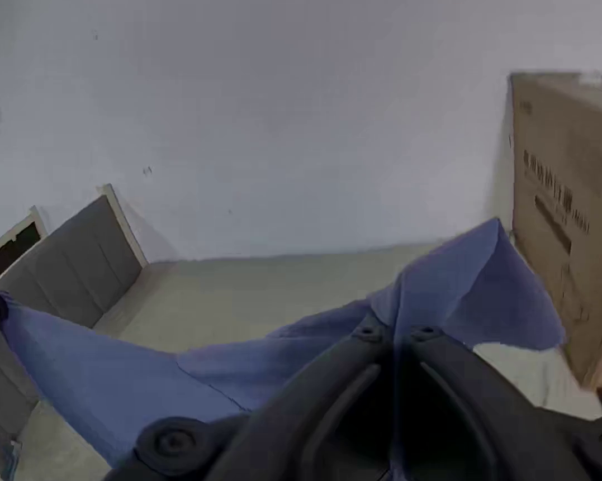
### is the point at (438, 73) closer than 0.5 metres to the camera
Answer yes or no.
No

### Say which is nearer to the lens: the point at (591, 248) or the point at (557, 4).
The nearer to the camera, of the point at (591, 248) and the point at (557, 4), is the point at (591, 248).

### Tell me the depth offset from the point at (425, 172) to the point at (306, 255). No need to be exact.
In this image, the point at (306, 255) is behind the point at (425, 172) by roughly 0.26 metres.

### Find the depth of the point at (259, 131). No need to be exact.
The camera sees the point at (259, 131) at a depth of 0.93 metres.

### what is distance of the point at (150, 82) to the camera
No need to be exact.
The point at (150, 82) appears at a camera distance of 0.94 metres.

### Can you estimate how far the point at (557, 4) is from the point at (425, 172)? No need to be exact.
Straight-line distance, the point at (425, 172) to the point at (557, 4): 0.63 metres.

